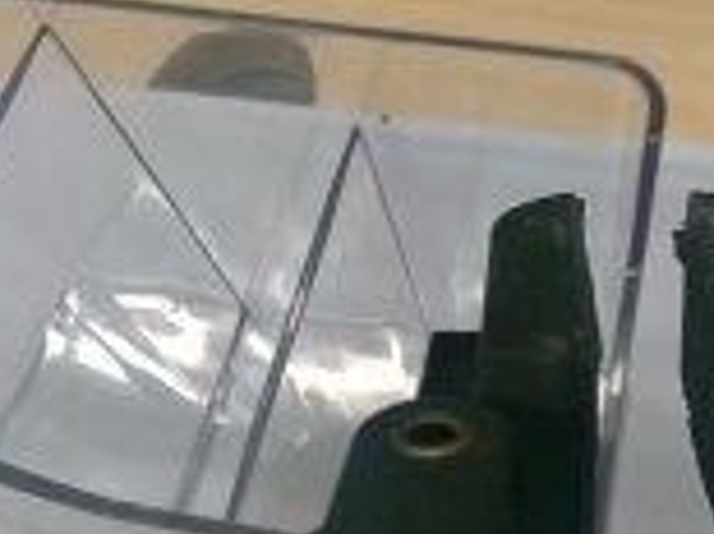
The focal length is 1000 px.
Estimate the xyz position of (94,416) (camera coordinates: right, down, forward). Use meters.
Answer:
(-0.053, 0.031, 0.224)

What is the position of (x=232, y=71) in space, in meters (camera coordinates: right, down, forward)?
(-0.017, -0.027, 0.144)

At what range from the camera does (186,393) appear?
0.223 m

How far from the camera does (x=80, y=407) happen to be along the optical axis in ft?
0.740

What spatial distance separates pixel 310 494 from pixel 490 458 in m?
0.146

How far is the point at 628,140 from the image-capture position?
11.3 cm

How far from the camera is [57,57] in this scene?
0.149m

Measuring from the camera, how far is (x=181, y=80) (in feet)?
0.492

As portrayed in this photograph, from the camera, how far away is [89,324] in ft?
0.757

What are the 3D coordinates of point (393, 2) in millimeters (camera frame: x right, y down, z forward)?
(11, -77, 291)

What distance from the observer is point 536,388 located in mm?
74

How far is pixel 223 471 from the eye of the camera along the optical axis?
0.213 meters

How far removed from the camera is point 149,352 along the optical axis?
0.747 feet

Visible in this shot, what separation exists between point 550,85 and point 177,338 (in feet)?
0.419

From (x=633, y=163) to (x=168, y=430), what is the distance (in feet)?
0.462

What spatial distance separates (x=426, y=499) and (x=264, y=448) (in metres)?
0.152

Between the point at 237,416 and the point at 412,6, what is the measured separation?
13.4 cm

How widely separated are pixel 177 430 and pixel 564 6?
0.512ft
